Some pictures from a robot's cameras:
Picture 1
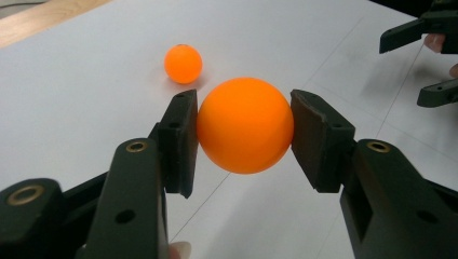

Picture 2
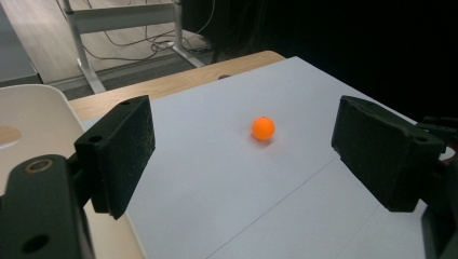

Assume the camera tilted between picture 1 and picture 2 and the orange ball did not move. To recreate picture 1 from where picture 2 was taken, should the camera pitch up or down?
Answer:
Down
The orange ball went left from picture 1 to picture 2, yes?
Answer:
No
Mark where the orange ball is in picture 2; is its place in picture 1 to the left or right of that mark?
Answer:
Left
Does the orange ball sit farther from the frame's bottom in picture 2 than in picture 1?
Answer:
No
